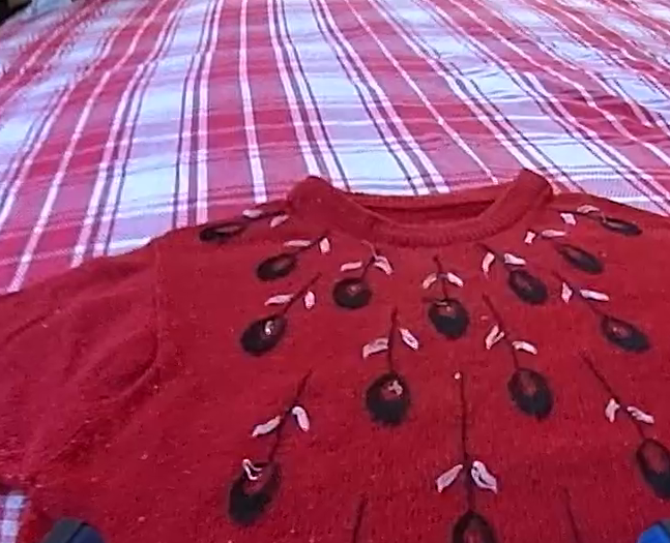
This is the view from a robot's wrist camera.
From the surface at [454, 400] to the surface at [467, 144] it is 29 cm.
The distance between the lens and the surface at [226, 161] is 49 cm.
From where the picture was taken, the surface at [253, 272] is about 36 cm away.
The distance from the camera to the surface at [631, 71] exceeds that to the surface at [454, 400] by 39 cm.
The surface at [524, 400] has a depth from the camera of 26 cm.
The estimated distance from the surface at [524, 400] to the surface at [631, 71] is 56 cm.
The Euclidean distance from the surface at [40, 240] to the surface at [226, 161] measures 15 cm.
